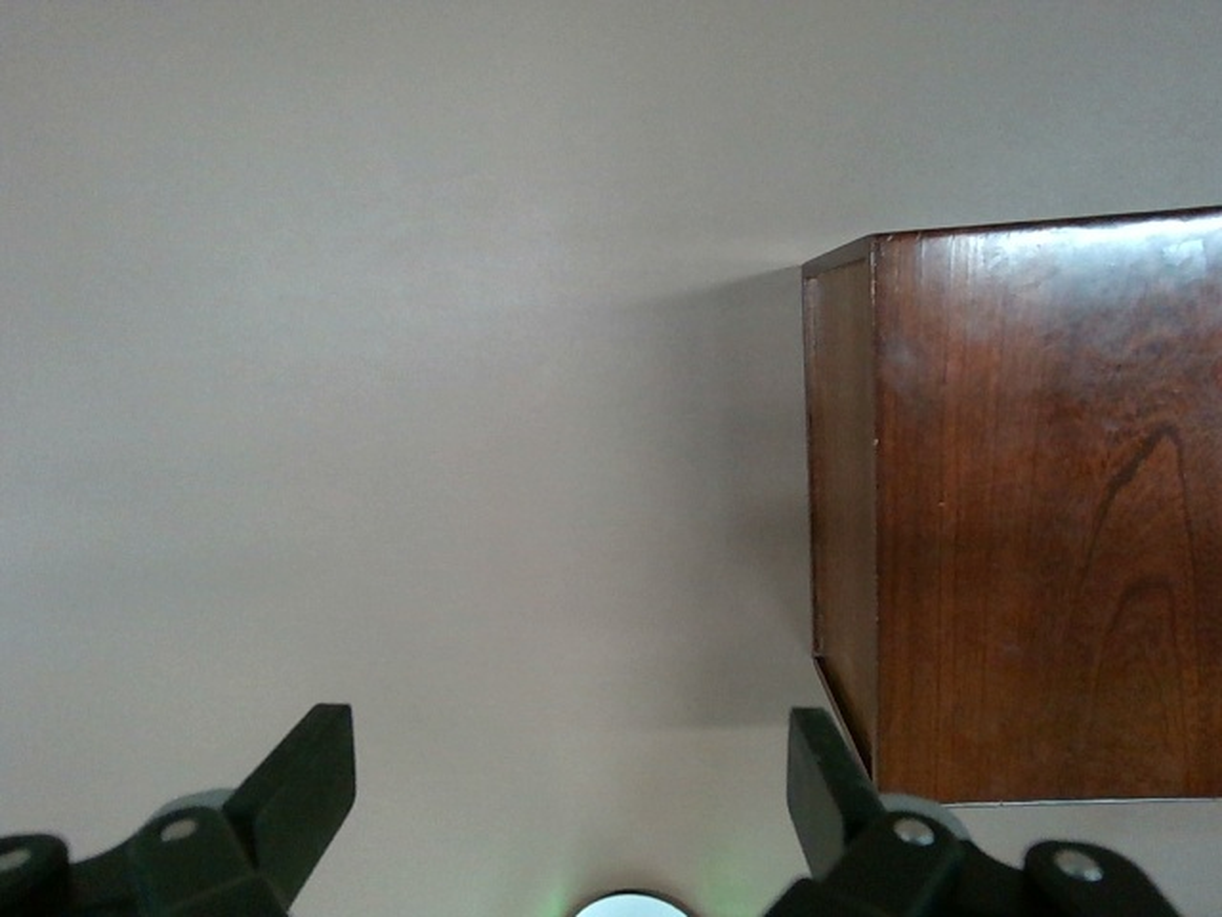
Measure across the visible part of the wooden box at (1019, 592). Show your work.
True size ~ 33.7 cm
Opposite edges: (1012, 226), (1023, 799)
Size in the image = sqrt((1023 - 1012)**2 + (799 - 226)**2) = 573 px
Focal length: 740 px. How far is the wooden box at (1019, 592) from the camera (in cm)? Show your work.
Distance = focal length * true size / size in the image = 740 * 33.7 / 573 = 43.5 cm
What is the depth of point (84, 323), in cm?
64.6
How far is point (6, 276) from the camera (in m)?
0.642
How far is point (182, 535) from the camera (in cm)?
67.7
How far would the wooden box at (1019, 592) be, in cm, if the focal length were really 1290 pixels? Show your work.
Distance = focal length * true size / size in the image = 1290 * 33.7 / 573 = 75.9 cm
